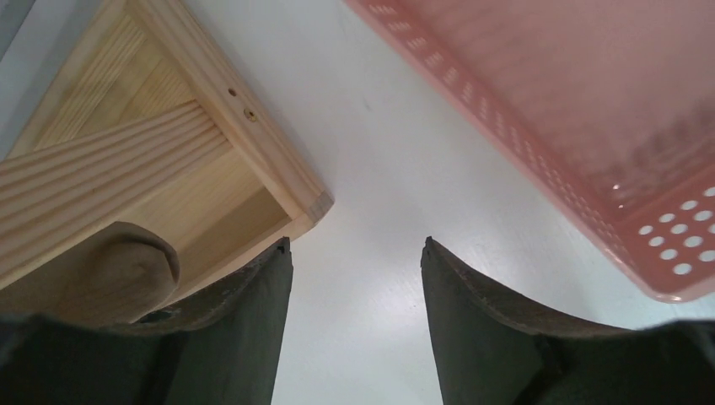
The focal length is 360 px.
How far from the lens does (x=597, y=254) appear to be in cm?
30.4

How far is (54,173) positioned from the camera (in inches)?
7.46

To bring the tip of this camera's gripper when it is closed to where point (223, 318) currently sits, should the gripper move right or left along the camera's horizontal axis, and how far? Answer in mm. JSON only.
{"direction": "left", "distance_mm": 26}

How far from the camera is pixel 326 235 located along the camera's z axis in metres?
0.368

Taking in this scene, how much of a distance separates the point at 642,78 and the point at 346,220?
255 mm

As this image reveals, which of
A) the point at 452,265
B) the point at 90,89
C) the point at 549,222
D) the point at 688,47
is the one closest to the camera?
the point at 452,265

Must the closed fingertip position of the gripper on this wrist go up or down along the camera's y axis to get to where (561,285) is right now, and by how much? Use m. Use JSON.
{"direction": "down", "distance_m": 0.057}

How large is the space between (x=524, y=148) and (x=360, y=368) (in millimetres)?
323

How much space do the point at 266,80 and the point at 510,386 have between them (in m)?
0.308

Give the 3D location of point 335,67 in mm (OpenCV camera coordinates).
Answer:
(-21, -111, 298)

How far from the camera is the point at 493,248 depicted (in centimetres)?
32.6

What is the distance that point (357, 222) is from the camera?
352 mm

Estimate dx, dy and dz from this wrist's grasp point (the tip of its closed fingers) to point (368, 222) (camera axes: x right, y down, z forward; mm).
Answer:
(9, 2, 200)

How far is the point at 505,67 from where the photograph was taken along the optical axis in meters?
0.266

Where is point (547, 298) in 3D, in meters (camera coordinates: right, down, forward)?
(0.172, 0.088, 0.333)

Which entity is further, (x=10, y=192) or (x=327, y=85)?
(x=327, y=85)

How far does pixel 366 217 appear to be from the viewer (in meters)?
0.347

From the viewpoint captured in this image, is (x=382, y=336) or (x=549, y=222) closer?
(x=549, y=222)

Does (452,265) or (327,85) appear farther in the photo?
(327,85)

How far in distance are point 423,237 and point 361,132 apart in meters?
0.112

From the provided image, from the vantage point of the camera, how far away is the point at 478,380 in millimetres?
78

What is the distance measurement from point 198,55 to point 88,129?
199mm

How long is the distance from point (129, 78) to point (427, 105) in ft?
0.941

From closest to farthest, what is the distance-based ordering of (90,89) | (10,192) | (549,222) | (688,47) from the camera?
1. (10,192)
2. (688,47)
3. (549,222)
4. (90,89)

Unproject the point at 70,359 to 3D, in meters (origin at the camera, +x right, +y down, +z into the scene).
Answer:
(-0.031, 0.017, 0.038)

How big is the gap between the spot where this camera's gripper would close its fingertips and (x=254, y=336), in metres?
0.065

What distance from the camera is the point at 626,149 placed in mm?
266
